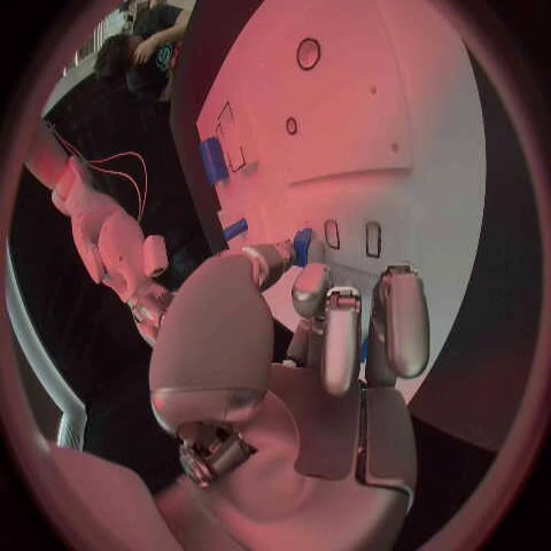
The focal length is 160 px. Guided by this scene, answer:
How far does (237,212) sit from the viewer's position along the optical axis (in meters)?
0.253

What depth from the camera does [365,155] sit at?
8.2 cm

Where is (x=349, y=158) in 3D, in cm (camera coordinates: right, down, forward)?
(5.1, -6.8, 9.2)

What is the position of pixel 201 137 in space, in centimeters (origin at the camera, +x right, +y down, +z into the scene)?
(-15.2, -22.1, 23.6)

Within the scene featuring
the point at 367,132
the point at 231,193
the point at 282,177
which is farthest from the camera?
the point at 231,193

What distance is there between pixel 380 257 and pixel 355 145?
7.0cm

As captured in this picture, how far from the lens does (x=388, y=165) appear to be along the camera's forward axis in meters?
0.075

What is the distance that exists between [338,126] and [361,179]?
0.116ft

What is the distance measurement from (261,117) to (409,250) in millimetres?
167

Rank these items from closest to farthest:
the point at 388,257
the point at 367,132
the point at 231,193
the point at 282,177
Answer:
the point at 367,132 < the point at 388,257 < the point at 282,177 < the point at 231,193

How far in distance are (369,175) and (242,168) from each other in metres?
0.143

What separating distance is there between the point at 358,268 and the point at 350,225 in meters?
0.031

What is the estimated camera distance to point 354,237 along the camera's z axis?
0.118 meters

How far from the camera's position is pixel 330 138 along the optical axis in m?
0.094

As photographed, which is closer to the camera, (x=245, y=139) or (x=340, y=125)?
(x=340, y=125)

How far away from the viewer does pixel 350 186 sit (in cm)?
10.2

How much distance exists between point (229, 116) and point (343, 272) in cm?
21.0

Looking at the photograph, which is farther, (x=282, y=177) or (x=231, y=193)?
(x=231, y=193)

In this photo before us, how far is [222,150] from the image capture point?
196mm

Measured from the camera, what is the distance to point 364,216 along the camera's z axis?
0.104m

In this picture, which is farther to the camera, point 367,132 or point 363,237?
point 363,237

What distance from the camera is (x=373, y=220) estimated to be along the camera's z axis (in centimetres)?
9.9

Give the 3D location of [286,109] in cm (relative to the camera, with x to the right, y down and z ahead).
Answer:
(0.7, -11.8, 10.5)
